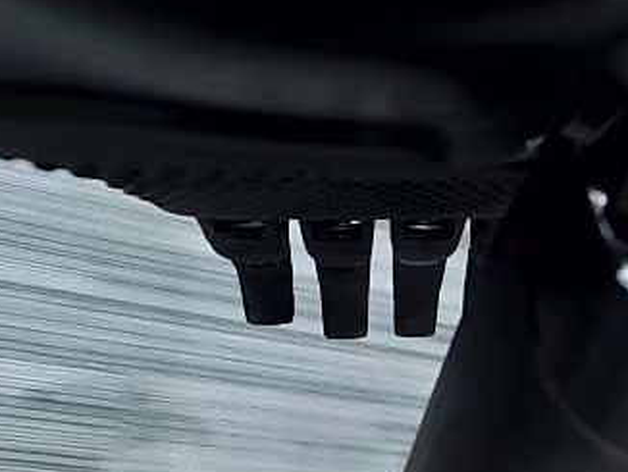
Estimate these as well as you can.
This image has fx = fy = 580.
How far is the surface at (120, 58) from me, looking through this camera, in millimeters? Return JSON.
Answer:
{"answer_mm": 64}
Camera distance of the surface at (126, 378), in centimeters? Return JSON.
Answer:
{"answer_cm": 59.9}
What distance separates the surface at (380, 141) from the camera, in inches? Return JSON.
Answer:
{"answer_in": 2.5}
